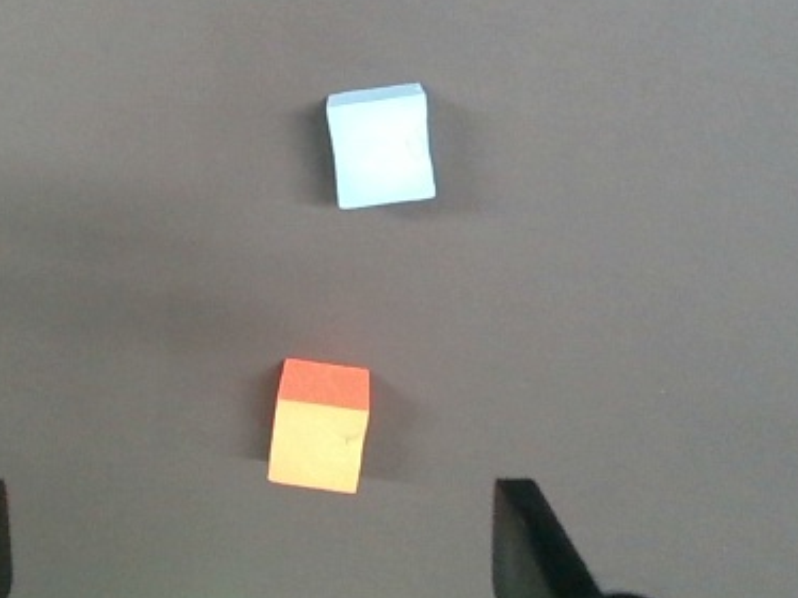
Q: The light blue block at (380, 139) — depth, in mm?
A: Its depth is about 484 mm.
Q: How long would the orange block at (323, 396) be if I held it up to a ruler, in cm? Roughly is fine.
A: Approximately 8 cm.
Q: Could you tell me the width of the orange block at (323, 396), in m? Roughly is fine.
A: About 0.06 m across.
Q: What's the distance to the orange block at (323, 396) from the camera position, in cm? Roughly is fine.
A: Estimated at 54 cm.
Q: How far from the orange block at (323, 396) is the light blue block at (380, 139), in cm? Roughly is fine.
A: That's roughly 18 cm.
